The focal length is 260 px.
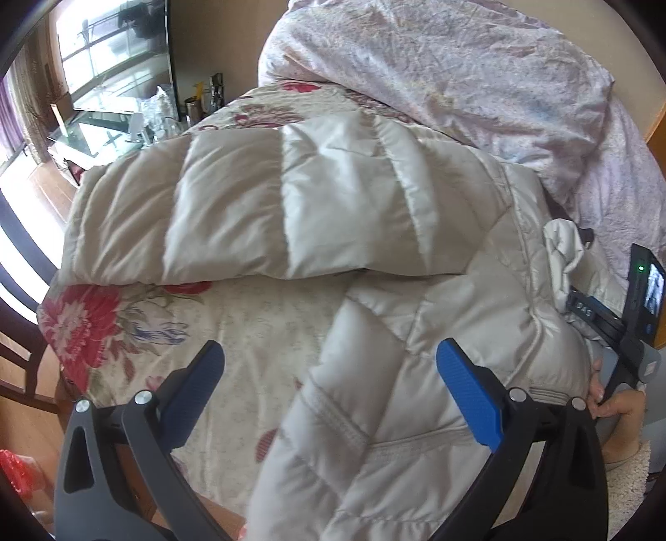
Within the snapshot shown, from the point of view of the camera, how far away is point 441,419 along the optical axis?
0.393ft

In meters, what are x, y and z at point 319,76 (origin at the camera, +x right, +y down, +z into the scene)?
(-0.021, -0.331, 0.340)

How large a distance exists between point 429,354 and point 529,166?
369mm

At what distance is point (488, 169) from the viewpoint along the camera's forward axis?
10.58 inches

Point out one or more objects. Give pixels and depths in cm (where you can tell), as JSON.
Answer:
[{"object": "puffy beige jacket", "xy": [316, 200], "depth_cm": 17.4}, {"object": "crumpled lilac duvet", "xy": [479, 71]}, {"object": "flowered bedspread", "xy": [233, 316], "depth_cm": 16.1}]

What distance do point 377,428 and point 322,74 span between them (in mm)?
457

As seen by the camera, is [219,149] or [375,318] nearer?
[375,318]

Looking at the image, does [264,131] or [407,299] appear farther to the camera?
[264,131]

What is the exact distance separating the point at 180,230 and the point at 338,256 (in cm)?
11.1

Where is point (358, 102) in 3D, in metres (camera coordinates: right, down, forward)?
(0.042, -0.266, 0.338)

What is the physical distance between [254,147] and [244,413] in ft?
0.69

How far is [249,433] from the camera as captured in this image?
0.420 ft

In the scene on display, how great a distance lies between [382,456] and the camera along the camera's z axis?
0.11 meters

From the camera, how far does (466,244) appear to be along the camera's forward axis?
186 millimetres

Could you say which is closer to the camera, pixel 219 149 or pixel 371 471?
pixel 371 471

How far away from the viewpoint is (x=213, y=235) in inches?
6.05

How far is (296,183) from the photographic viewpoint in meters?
0.19

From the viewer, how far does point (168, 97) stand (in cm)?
49.5
